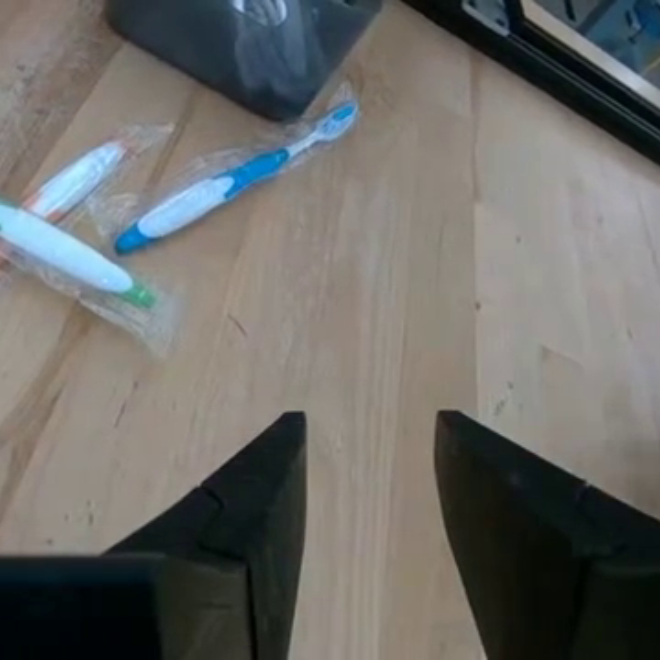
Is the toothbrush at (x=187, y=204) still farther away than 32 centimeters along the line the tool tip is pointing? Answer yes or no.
No
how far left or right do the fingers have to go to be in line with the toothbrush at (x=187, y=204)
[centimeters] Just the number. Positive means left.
6.8
